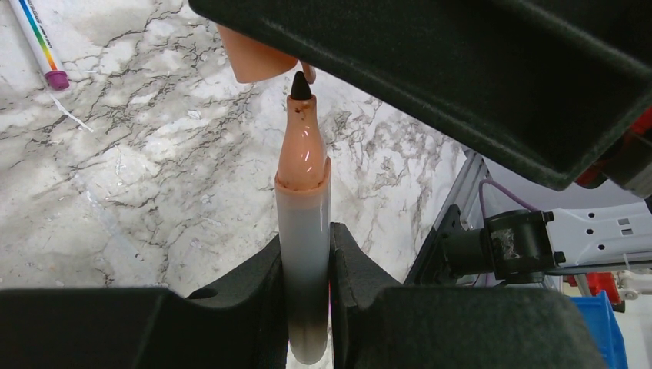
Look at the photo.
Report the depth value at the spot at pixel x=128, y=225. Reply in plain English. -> About 208 millimeters from the camera.
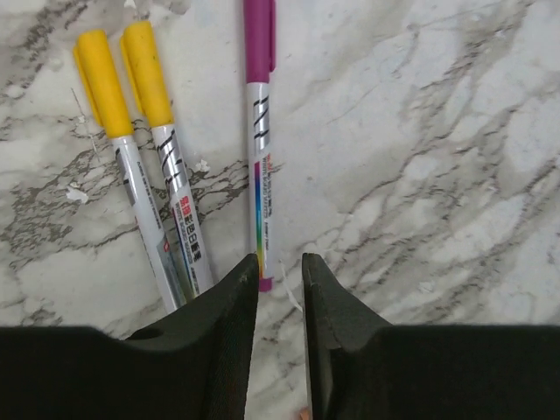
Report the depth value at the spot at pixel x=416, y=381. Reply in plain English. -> About 31 millimeters from the camera.
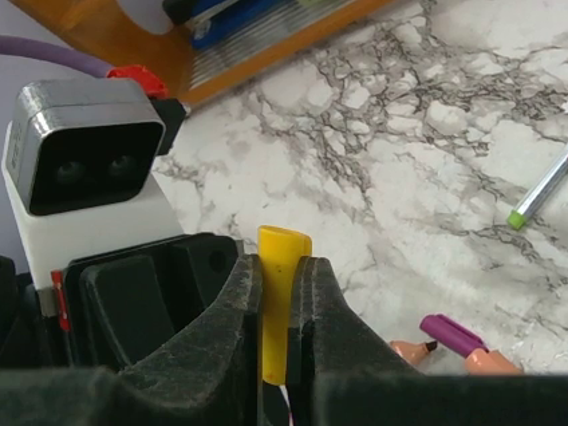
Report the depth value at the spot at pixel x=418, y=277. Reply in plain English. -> About 368 millimeters from the camera.
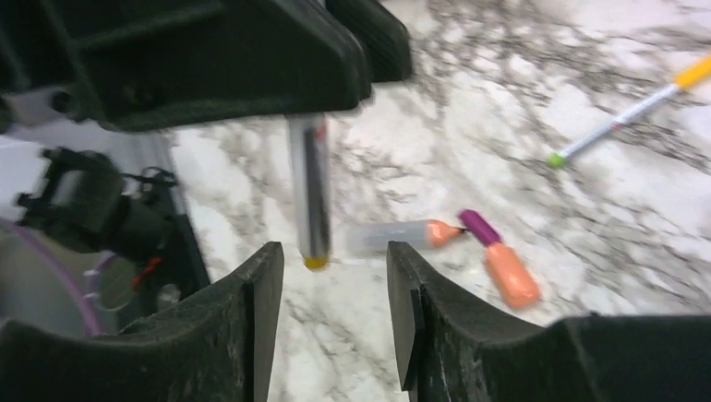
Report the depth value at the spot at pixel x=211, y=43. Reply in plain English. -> About 93 millimeters from the camera.
